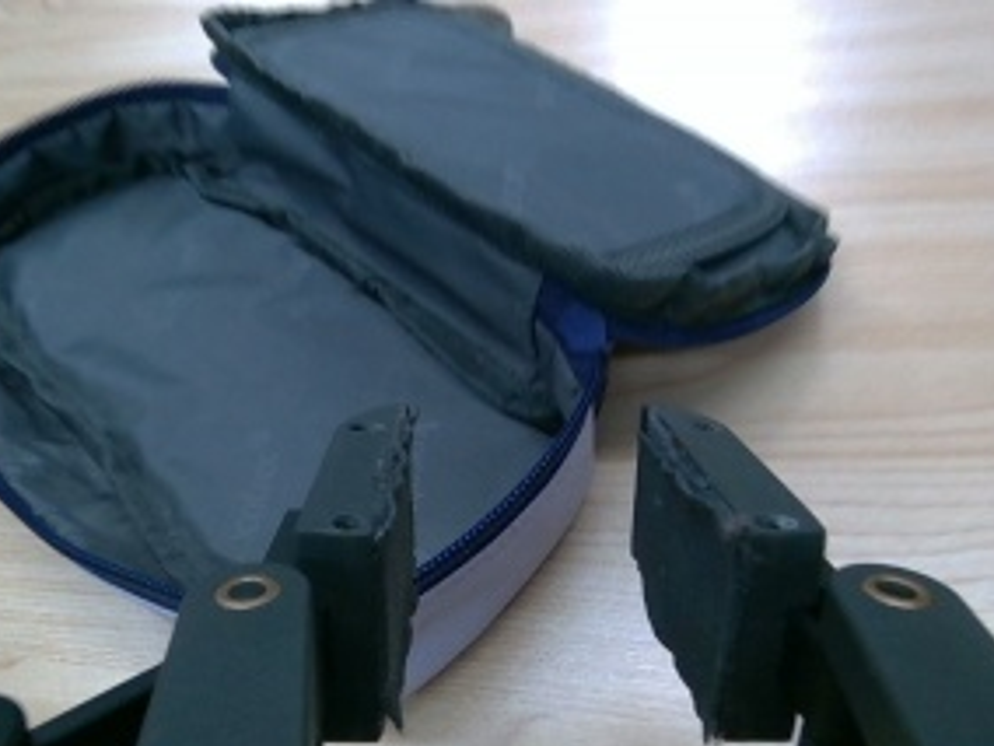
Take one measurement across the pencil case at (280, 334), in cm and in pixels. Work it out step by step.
Actual span ≈ 19.9 cm
Opposite edges: (68, 550), (553, 60)
Span in the image = √((553 − 68)² + (550 − 60)²) = 689 px
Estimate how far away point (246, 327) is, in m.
0.235
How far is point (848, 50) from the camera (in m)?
0.263
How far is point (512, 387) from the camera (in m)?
0.207
